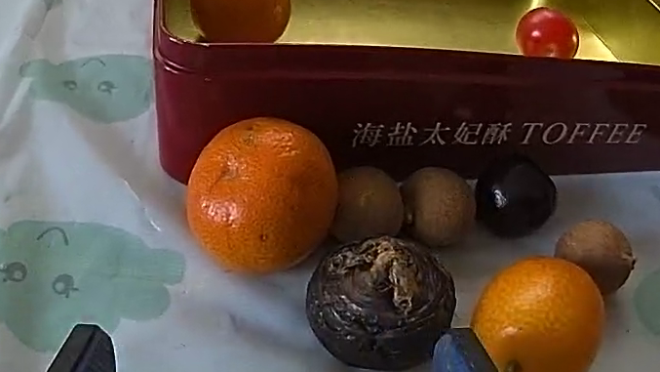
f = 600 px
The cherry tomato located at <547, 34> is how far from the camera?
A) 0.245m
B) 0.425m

A

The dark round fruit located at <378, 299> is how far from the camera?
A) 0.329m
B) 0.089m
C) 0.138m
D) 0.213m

C

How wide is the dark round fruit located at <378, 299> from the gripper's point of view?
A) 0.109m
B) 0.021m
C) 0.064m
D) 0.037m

D

